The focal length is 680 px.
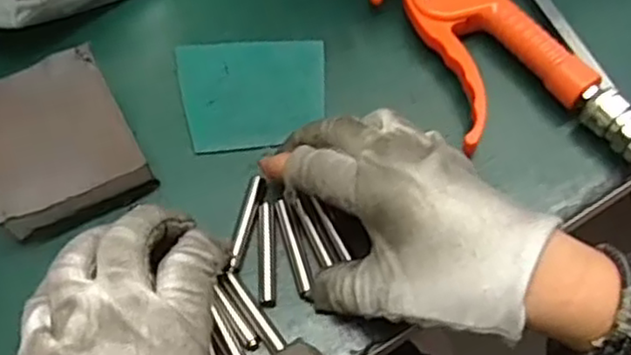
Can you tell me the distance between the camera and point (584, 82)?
33.8 cm

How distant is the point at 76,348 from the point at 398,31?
229 millimetres

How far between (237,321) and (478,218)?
116 mm

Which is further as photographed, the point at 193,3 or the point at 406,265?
the point at 193,3

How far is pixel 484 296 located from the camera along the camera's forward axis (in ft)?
0.825

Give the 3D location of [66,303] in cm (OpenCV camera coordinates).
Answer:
(-9.5, 4.8, 27.1)

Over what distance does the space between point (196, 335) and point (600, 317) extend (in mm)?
150

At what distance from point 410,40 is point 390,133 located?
98 millimetres

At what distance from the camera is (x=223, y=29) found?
15.76 inches

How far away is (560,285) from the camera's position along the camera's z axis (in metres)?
0.248

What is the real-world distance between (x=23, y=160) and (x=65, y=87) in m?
0.042

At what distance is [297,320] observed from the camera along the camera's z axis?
1.010 ft

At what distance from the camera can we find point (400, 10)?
38.4 cm

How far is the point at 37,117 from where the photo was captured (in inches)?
13.14

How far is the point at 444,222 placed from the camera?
25.9cm

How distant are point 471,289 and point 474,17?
6.77 inches

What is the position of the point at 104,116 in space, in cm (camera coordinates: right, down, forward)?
(-10.0, -3.0, 33.2)

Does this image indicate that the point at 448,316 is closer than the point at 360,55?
Yes

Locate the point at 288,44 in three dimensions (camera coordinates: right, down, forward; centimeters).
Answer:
(-1.4, -7.4, 37.7)

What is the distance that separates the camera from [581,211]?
329 mm
